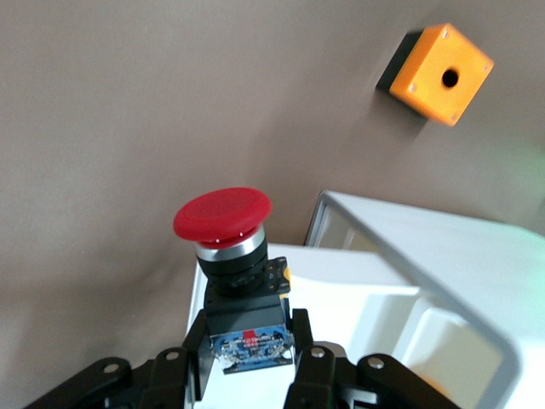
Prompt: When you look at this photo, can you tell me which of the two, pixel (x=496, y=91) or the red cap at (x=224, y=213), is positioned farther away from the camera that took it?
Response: Pixel (x=496, y=91)

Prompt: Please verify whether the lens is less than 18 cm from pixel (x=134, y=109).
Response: No

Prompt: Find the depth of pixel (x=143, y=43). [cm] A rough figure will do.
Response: 32 cm

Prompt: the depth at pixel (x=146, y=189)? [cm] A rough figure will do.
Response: 38 cm

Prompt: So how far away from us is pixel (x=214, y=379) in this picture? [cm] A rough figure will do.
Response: 37 cm

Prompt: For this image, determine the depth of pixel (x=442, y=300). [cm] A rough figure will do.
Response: 24 cm

